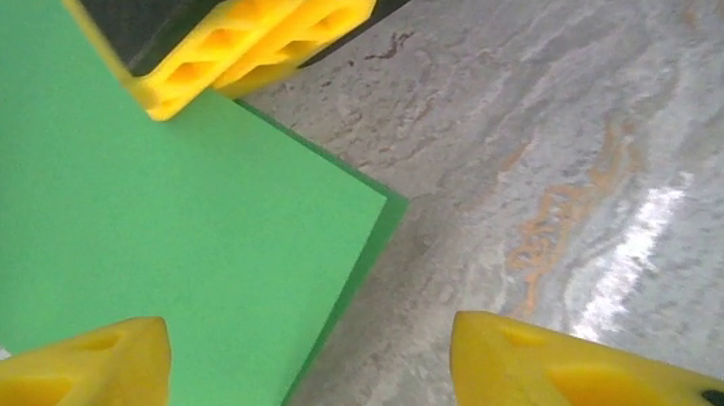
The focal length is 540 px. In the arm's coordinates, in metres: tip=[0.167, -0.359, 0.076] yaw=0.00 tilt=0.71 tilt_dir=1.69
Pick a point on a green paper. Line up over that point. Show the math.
Green paper: pixel (57, 213)
Where the gripper would land: (316, 332)
Error right in the picture ~ -0.072 m
Error up in the picture ~ 0.028 m
Picture right, in the arm's axes = (cos(yaw), sin(yaw)) = (cos(0.00), sin(0.00)) = (1.000, 0.000)
Picture up, in the arm's axes = (-sin(yaw), cos(yaw)) = (0.000, 1.000)
Move = error right * picture right + error up * picture up = -0.072 * (1.000, 0.000) + 0.028 * (0.000, 1.000) = (-0.072, 0.028) m
Goal = tip + move = (0.167, -0.359) + (-0.072, 0.028) = (0.095, -0.331) m
Length of the move = sqrt((-0.072)**2 + 0.028**2) = 0.077 m
Lined up before moving (within 0.02 m)? 0.077 >= 0.02, so no
